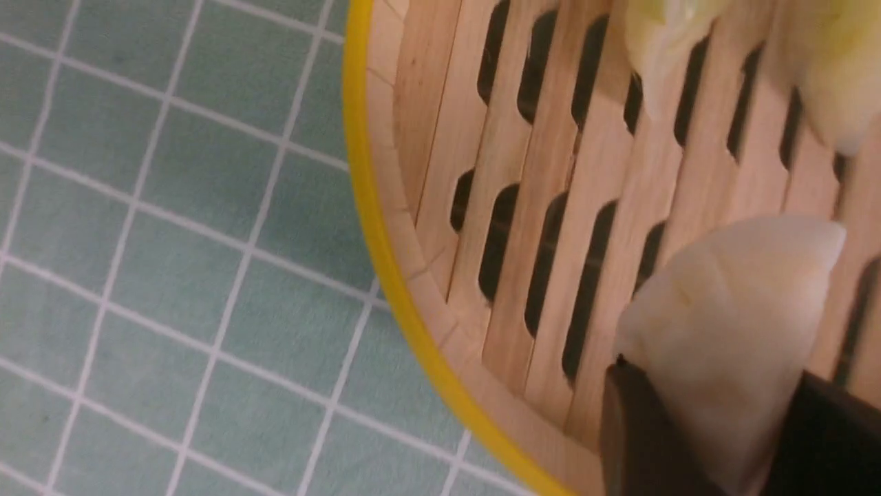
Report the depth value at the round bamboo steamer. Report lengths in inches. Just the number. 7.5
